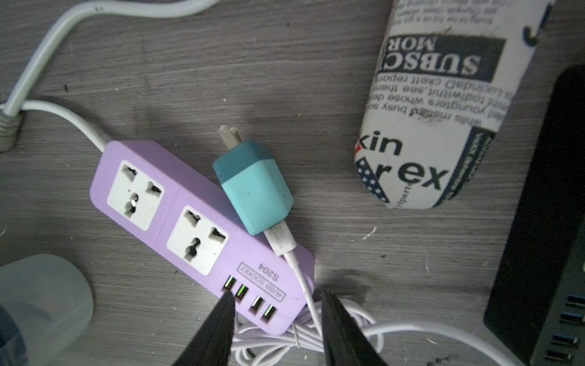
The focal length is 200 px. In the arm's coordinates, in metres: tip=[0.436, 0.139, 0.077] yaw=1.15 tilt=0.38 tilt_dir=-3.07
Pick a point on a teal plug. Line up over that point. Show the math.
Teal plug: at (246, 169)
Spot straight below the gripper: (291, 269)
Error right in the picture ≈ -0.023 m
Error up in the picture ≈ 0.056 m
Picture right, in the arm's axes = (cos(yaw), sin(yaw)) = (cos(1.15), sin(1.15)) = (0.408, 0.913)
Picture up, in the arm's axes = (-sin(yaw), cos(yaw)) = (-0.913, 0.408)
Move = error right * picture right + error up * picture up = -0.023 * (0.408, 0.913) + 0.056 * (-0.913, 0.408) = (-0.061, 0.002) m
Target = tip + move = (0.436, 0.139) + (-0.061, 0.002) = (0.375, 0.141) m
Distance to move = sqrt((-0.061)^2 + 0.002^2) = 0.061 m
Already lined up (within 0.02 m)? 0.061 >= 0.02, so no
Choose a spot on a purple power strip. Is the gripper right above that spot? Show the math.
Purple power strip: at (246, 260)
Spot straight below the gripper: (291, 269)
Error right in the picture ≈ -0.028 m
Error up in the picture ≈ 0.003 m
Picture right, in the arm's axes = (cos(yaw), sin(yaw)) = (cos(1.15), sin(1.15)) = (0.408, 0.913)
Picture up, in the arm's axes = (-sin(yaw), cos(yaw)) = (-0.913, 0.408)
Move = error right * picture right + error up * picture up = -0.028 * (0.408, 0.913) + 0.003 * (-0.913, 0.408) = (-0.014, -0.024) m
Target = tip + move = (0.436, 0.139) + (-0.014, -0.024) = (0.422, 0.115) m
Distance to move = sqrt((-0.014)^2 + (-0.024)^2) = 0.028 m
Lined up (within 0.02 m)? 0.028 >= 0.02, so no
